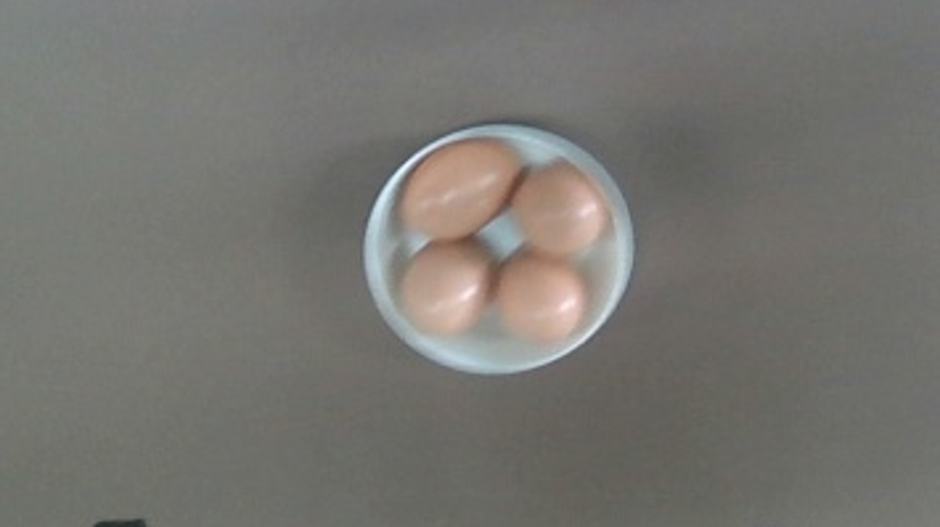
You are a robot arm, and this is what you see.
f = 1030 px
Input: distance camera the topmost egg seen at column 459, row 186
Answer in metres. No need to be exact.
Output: 0.47 m.
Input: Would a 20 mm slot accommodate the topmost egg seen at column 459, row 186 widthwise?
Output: No.
